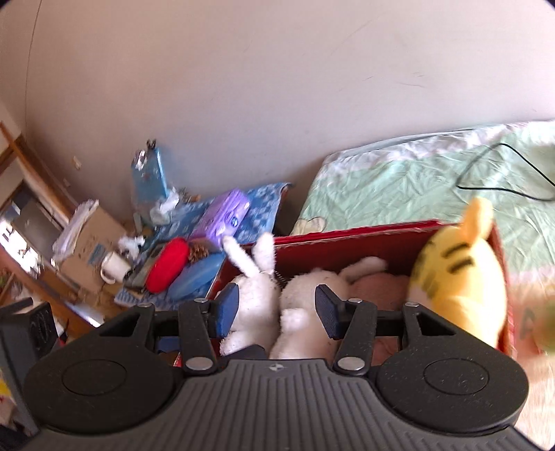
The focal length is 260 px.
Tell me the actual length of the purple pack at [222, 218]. 6.2 inches
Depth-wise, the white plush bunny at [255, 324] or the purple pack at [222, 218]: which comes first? The white plush bunny
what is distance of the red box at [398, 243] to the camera 8.4 inches
